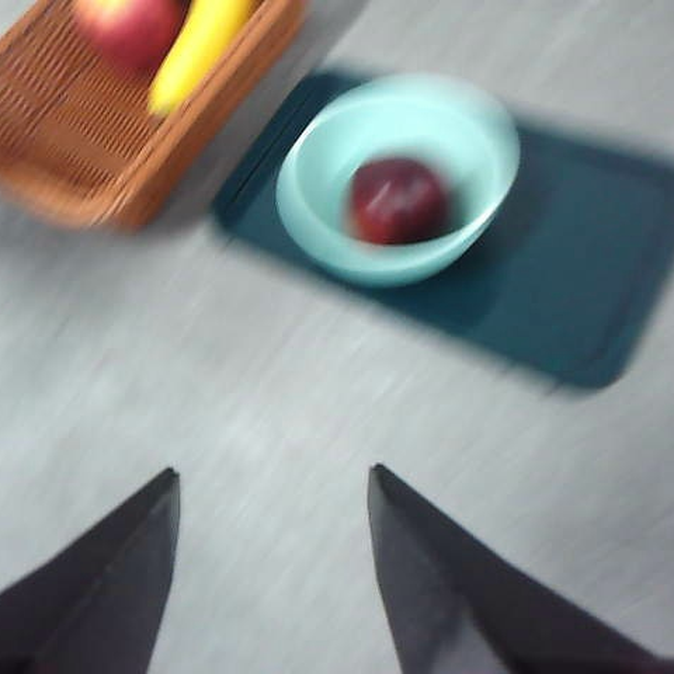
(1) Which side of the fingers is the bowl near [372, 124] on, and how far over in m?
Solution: Right by 0.062 metres.
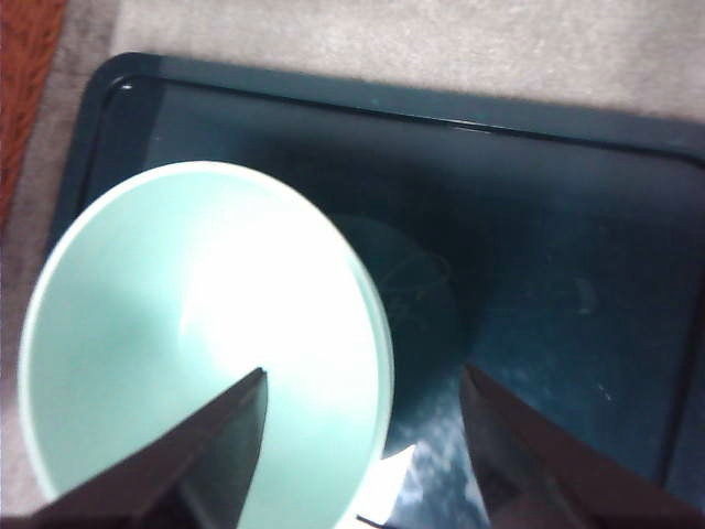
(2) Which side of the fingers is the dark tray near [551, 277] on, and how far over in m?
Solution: Right by 0.061 metres.
